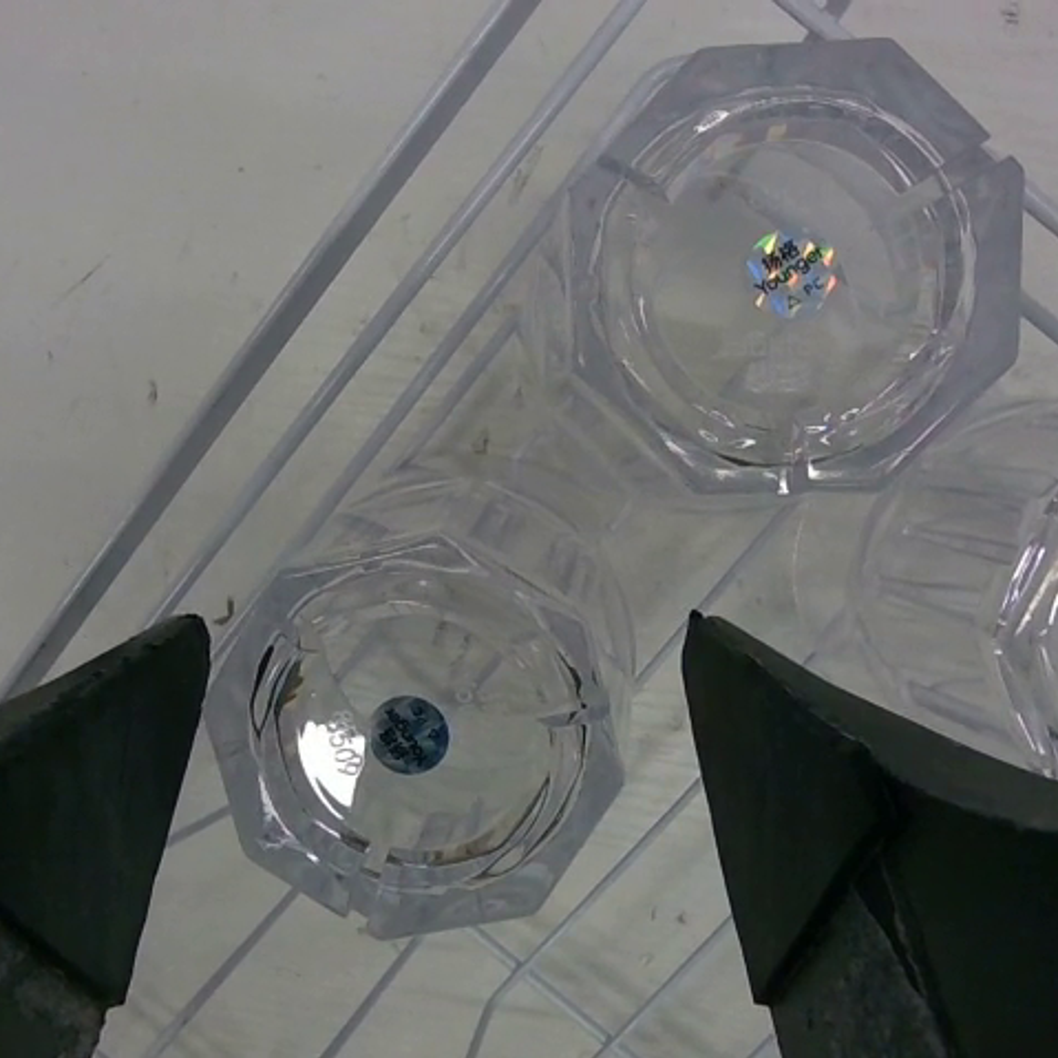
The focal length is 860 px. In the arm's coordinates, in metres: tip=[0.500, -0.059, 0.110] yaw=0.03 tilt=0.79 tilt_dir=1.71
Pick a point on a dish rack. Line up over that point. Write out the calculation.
Dish rack: pixel (626, 970)
Where the gripper would land: (436, 679)
Gap right in the image ≈ 0.041 m
Gap up in the image ≈ -0.109 m
Image right, in the arm's axes = (cos(yaw), sin(yaw)) = (cos(0.03), sin(0.03)) = (1.000, 0.030)
Image up, in the arm's axes = (-sin(yaw), cos(yaw)) = (-0.030, 1.000)
Move = gap right × image right + gap up × image up = 0.041 × (1.000, 0.030) + (-0.109) × (-0.030, 1.000) = (0.044, -0.108) m
New position = tip + move = (0.500, -0.059) + (0.044, -0.108) = (0.544, -0.167) m
Distance to move = √(0.044² + (-0.108)²) = 0.117 m
Lined up before the move (within 0.02 m)? 0.117 ≥ 0.02, so no
